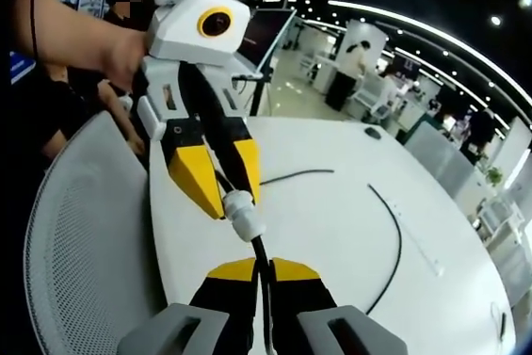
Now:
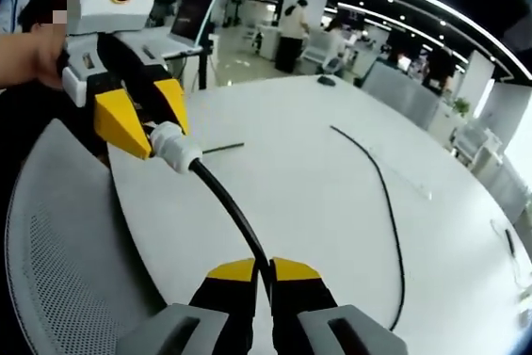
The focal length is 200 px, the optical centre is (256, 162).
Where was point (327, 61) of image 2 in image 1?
[376, 107]
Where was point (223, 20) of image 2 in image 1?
[284, 42]
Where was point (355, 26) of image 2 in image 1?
[409, 76]
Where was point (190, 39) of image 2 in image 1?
[253, 62]
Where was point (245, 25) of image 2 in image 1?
[304, 52]
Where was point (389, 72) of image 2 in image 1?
[432, 133]
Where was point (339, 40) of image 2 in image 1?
[391, 87]
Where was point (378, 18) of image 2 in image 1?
[431, 70]
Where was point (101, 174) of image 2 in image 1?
[138, 177]
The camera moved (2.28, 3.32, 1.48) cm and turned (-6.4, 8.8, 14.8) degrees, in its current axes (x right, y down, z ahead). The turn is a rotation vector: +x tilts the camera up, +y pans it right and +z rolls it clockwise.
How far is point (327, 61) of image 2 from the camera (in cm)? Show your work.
In image 1: (376, 107)
Lens distortion: too large to triangulate
Estimated depth ≈ 257.4 cm
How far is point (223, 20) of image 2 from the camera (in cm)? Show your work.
In image 1: (284, 42)
Lens distortion: too large to triangulate
Estimated depth ≈ 467.2 cm
